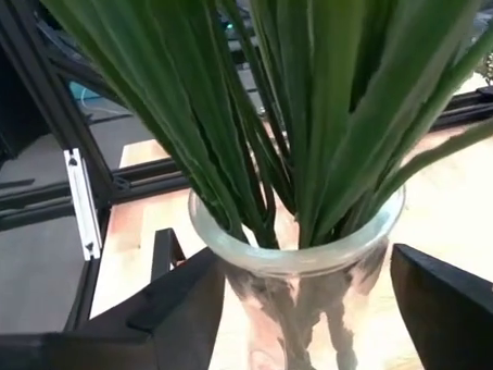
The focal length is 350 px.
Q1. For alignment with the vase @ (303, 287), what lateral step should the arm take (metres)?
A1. 0.005 metres left

